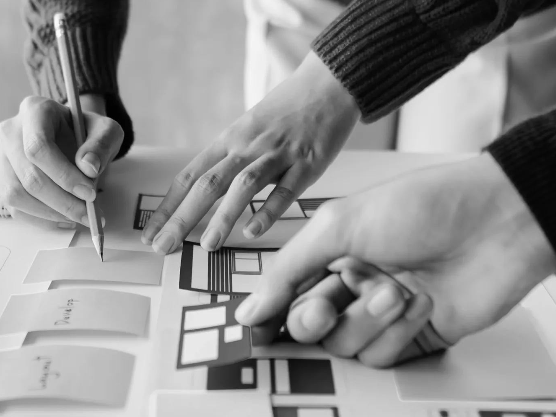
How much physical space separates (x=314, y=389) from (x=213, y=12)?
1907mm

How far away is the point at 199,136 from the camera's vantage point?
8.08ft

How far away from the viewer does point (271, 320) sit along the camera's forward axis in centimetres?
56

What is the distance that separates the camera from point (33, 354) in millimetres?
540

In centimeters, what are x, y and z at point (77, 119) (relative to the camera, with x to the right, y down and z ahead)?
(-22, -10, 86)

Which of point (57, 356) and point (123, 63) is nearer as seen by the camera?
point (57, 356)

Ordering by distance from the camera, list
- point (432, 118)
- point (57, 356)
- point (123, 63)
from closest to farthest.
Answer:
point (57, 356), point (432, 118), point (123, 63)

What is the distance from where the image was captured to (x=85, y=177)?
783mm

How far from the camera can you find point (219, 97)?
240cm

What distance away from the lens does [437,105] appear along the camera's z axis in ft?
3.99

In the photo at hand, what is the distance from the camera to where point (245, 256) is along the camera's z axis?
740mm

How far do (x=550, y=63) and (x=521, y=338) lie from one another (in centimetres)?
67

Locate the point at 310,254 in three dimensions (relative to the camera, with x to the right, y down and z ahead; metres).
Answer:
(0.02, 0.03, 0.58)

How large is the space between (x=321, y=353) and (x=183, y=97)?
1.91 meters

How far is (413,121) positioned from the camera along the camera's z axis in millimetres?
1258

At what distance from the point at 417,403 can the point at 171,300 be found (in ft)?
0.73

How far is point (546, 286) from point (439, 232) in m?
0.21

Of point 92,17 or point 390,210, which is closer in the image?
point 390,210

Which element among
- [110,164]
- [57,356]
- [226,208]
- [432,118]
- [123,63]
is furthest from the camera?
[123,63]

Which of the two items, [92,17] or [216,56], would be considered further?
[216,56]

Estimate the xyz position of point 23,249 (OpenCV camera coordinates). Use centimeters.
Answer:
(-25, 4, 74)

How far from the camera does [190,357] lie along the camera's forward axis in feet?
1.79

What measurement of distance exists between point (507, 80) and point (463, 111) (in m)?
0.07
